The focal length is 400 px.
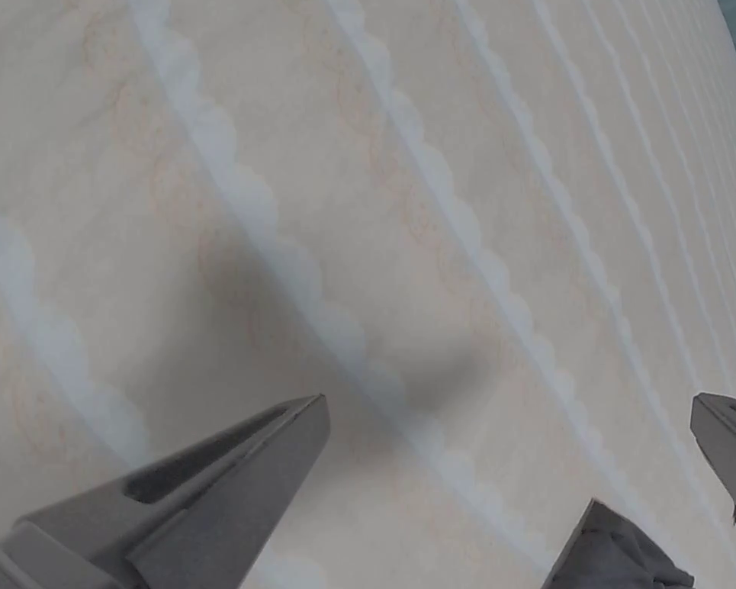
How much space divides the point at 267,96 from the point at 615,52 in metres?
0.301

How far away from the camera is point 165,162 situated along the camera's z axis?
12.7 cm

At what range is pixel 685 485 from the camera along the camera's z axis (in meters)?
0.302

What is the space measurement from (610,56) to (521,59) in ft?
0.434

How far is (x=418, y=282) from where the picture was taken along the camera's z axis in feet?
0.559

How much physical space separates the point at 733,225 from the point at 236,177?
0.630 m

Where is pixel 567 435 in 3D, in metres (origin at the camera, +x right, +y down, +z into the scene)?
(0.111, 0.089, 0.214)

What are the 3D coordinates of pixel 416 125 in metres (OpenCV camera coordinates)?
(0.019, -0.075, 0.168)

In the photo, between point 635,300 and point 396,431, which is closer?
point 396,431

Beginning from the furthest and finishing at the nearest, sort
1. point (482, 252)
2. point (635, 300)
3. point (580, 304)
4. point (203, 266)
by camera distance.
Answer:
point (635, 300) > point (580, 304) > point (482, 252) > point (203, 266)

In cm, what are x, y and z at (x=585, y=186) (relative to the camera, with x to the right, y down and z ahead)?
(13.9, -6.8, 22.5)

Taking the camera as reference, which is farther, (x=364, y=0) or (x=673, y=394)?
(x=673, y=394)

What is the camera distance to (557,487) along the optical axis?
0.211 meters

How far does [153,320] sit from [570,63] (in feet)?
0.924

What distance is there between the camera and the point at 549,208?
207 millimetres

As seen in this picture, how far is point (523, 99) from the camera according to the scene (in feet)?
0.650

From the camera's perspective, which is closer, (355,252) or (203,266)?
(203,266)

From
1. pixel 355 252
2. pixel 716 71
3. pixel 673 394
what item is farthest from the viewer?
pixel 716 71

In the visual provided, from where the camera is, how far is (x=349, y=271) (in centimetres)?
15.7

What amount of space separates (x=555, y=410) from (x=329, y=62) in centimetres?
21.3

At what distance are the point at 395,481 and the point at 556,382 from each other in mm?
108

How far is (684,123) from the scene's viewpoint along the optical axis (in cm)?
32.6

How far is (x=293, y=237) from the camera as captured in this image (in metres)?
0.147
